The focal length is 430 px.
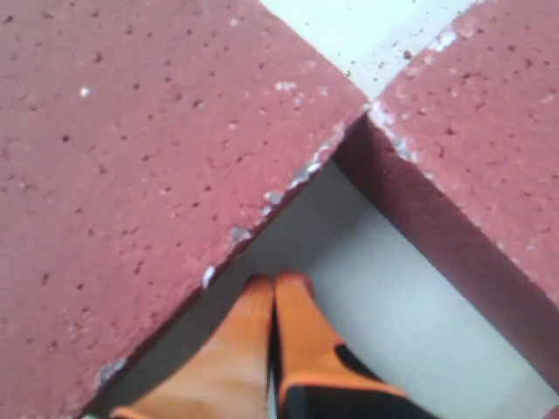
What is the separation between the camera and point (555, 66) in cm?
10.5

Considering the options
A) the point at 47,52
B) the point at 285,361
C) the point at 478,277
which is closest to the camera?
the point at 285,361

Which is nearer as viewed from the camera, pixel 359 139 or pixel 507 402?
pixel 359 139

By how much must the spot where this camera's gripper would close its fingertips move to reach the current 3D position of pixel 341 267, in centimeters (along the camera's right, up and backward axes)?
(2.2, 0.6, -2.4)

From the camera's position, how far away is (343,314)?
0.464ft

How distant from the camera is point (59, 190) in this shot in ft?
0.306

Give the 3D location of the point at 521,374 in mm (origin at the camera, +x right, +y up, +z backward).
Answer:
(78, -59, -140)

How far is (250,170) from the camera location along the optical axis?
9.5 cm

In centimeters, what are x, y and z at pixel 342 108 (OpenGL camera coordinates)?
(1.4, 1.9, -9.8)

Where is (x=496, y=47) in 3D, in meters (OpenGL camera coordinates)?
(0.053, 0.035, -0.105)

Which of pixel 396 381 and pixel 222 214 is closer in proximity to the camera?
pixel 222 214

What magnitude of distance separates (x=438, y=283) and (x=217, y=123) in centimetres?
9.4

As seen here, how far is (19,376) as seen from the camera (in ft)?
0.287

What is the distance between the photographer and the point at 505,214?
3.91 inches

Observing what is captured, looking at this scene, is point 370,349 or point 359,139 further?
point 370,349

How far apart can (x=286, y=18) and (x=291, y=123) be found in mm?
77

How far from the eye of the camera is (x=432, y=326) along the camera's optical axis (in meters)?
0.142

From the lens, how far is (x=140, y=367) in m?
0.137

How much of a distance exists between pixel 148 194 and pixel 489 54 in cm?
8.7

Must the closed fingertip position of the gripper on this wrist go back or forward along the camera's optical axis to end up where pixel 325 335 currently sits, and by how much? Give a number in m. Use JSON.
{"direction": "back", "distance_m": 0.036}

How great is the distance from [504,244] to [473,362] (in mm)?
62

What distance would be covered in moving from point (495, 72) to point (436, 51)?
0.049ft

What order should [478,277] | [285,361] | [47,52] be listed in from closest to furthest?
[285,361]
[47,52]
[478,277]

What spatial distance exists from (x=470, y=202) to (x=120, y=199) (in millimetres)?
78

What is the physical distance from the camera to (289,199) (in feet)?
0.333

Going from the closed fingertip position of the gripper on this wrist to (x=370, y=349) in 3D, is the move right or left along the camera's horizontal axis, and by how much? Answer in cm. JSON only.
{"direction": "right", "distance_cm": 3.0}

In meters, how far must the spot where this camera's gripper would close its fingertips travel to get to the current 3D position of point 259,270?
0.024
